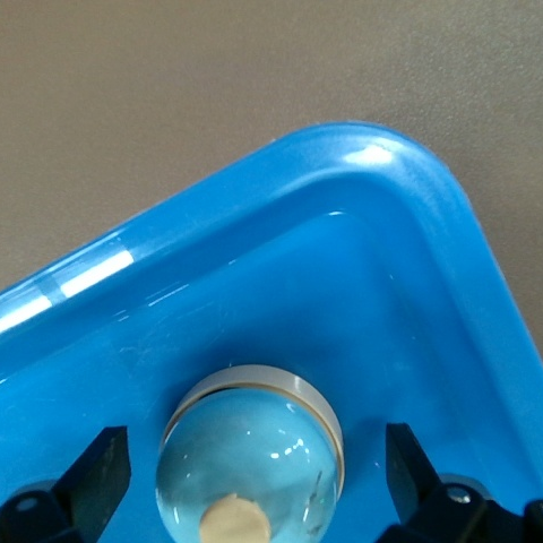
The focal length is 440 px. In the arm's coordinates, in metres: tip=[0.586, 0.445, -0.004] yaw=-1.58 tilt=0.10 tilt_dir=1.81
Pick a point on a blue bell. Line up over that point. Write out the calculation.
Blue bell: at (251, 458)
Spot straight below the gripper: (256, 432)
Error right in the image ≈ 0.004 m
Error up in the image ≈ 0.012 m, ignoring height (the point only appears below the landing spot because of the viewpoint)
Image right, in the arm's axes = (cos(yaw), sin(yaw)) = (cos(-1.58), sin(-1.58)) = (-0.009, -1.000)
Image up, in the arm's axes = (-sin(yaw), cos(yaw)) = (1.000, -0.009)
Move = error right · image right + error up · image up = 0.004 · (-0.009, -1.000) + 0.012 · (1.000, -0.009) = (0.012, -0.004) m
Target = tip + move = (0.586, 0.445) + (0.012, -0.004) = (0.598, 0.441) m
Length of the move = √(0.012² + (-0.004)²) = 0.013 m
Lined up before moving (within 0.02 m)? 0.013 < 0.02, so yes
